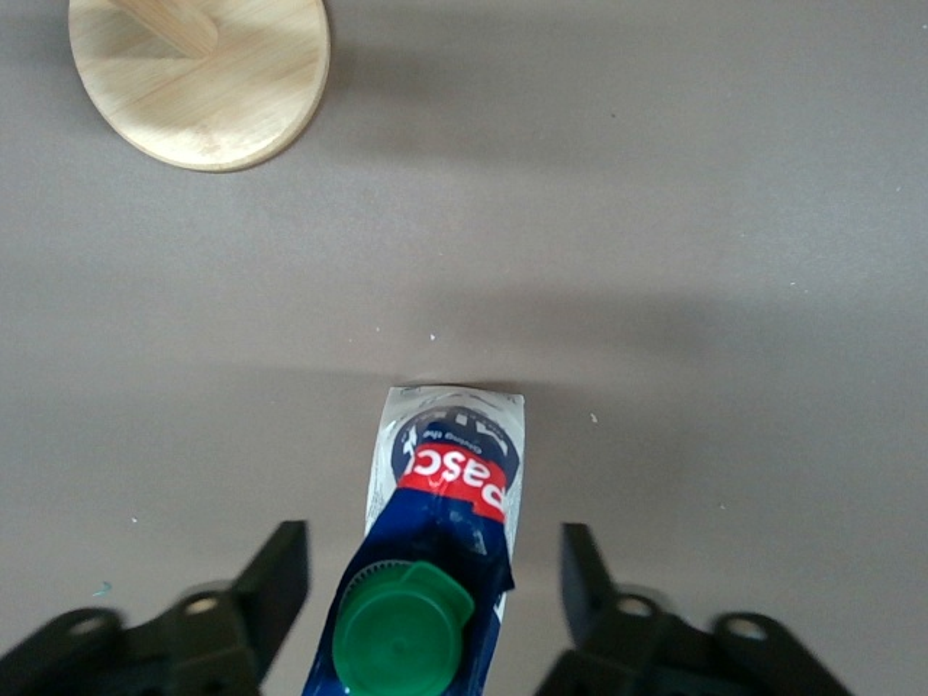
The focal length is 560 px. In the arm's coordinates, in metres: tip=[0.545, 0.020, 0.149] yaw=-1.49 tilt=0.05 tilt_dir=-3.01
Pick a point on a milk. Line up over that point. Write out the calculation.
Milk: at (442, 524)
Spot straight below the gripper: (433, 566)
Gap right in the image ≈ 0.005 m
Gap up in the image ≈ 0.022 m
Image right, in the arm's axes = (cos(yaw), sin(yaw)) = (cos(-1.49), sin(-1.49)) = (0.081, -0.997)
Image up, in the arm's axes = (-sin(yaw), cos(yaw)) = (0.997, 0.081)
Move = gap right · image right + gap up · image up = 0.005 · (0.081, -0.997) + 0.022 · (0.997, 0.081) = (0.022, -0.003) m
New position = tip + move = (0.545, 0.020) + (0.022, -0.003) = (0.567, 0.017) m
Length of the move = √(0.022² + (-0.003)²) = 0.022 m
Lined up to begin with (within 0.02 m)? 0.022 ≥ 0.02, so no
